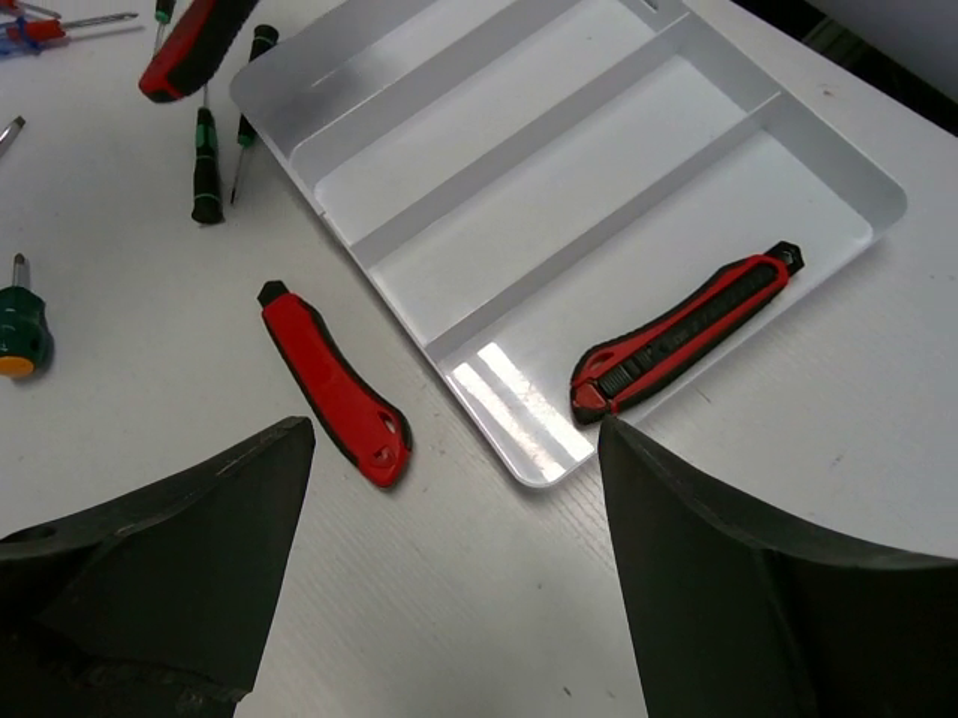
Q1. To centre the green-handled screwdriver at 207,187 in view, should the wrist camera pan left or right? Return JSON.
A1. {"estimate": "left"}

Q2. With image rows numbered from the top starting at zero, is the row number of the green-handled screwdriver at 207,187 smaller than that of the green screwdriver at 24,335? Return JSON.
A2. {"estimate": "yes"}

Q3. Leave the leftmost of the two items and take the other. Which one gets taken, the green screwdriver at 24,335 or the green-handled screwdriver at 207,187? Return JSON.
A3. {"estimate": "the green-handled screwdriver"}

